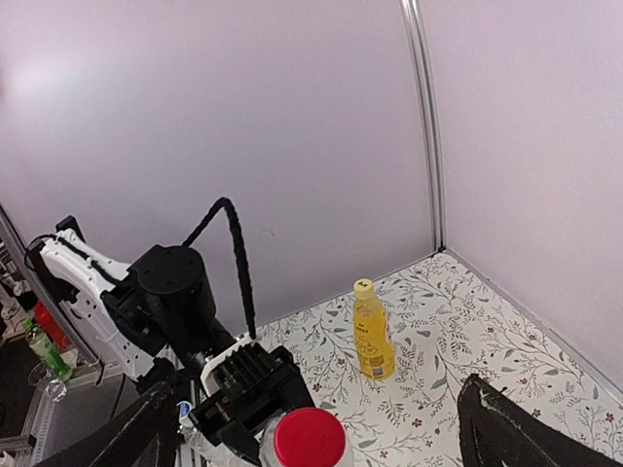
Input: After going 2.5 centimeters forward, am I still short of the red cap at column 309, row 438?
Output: no
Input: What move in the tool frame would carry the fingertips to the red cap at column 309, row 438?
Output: left 0.3 centimeters, down 4.2 centimeters, forward 1.0 centimeters
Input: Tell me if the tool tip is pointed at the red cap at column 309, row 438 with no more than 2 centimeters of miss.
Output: no
